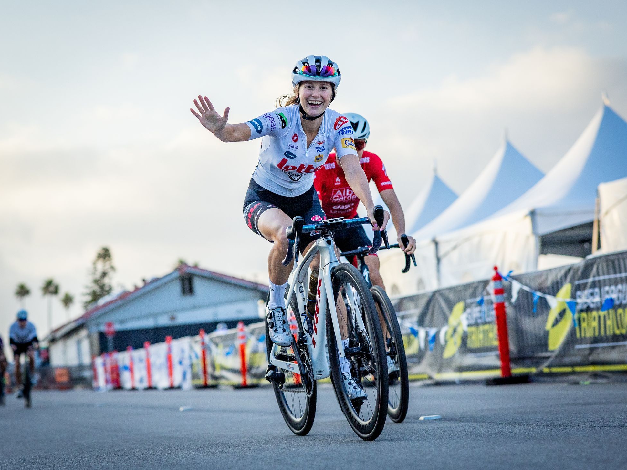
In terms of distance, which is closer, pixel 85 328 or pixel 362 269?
pixel 362 269

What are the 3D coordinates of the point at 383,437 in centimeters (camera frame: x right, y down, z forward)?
(39, 113, 429)

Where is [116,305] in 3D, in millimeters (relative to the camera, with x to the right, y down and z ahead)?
(-12001, 4286, 46910)

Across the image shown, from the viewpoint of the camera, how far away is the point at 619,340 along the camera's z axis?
909 cm

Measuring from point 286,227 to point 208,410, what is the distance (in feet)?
17.1

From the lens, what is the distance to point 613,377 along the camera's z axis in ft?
29.9

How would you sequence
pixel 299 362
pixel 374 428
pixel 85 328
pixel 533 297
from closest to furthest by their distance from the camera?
pixel 374 428 < pixel 299 362 < pixel 533 297 < pixel 85 328

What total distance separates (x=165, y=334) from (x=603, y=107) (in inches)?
1327

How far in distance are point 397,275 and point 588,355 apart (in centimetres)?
1388

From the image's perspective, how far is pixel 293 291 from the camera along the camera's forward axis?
5.06 metres

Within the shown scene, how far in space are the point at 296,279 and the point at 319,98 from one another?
1.18 m

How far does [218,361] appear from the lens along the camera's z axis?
771 inches

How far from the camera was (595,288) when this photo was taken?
31.0ft

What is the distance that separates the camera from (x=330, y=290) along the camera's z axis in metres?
4.38

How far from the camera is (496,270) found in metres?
10.7

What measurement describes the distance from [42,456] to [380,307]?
95.1 inches

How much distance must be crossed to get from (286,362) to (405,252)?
1.16 meters

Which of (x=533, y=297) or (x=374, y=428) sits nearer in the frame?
(x=374, y=428)

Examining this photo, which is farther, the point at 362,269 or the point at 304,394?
the point at 362,269

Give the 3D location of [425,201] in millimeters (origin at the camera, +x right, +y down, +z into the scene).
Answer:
(4097, -1207, 28056)

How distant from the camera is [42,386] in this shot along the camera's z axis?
4640cm

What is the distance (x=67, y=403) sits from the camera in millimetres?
16831

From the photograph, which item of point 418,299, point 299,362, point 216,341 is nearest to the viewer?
point 299,362
